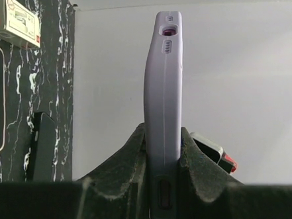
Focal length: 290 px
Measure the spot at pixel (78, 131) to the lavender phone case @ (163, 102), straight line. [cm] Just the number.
74.6
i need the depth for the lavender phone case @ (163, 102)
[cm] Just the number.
9.7
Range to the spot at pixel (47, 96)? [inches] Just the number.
24.6
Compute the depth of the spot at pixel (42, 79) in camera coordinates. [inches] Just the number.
23.8
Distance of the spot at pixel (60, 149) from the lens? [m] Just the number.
0.688
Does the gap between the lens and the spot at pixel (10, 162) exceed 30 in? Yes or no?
no
